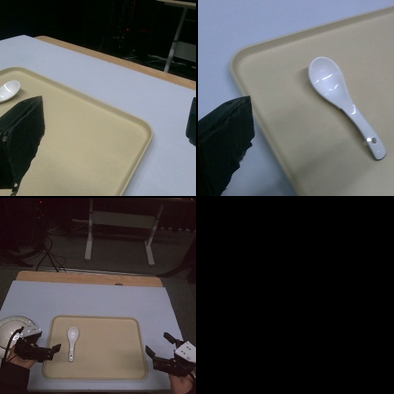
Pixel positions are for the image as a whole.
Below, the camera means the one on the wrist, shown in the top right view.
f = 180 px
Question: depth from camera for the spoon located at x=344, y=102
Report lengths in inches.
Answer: about 8.1 in

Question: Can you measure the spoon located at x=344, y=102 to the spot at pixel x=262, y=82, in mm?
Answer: about 102 mm

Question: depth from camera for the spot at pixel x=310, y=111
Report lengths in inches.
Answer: about 8.1 in

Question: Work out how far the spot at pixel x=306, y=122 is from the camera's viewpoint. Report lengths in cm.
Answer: about 19.8 cm

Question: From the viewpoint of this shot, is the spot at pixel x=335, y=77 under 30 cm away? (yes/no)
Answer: yes

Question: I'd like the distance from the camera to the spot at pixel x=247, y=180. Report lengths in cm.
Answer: about 16.7 cm

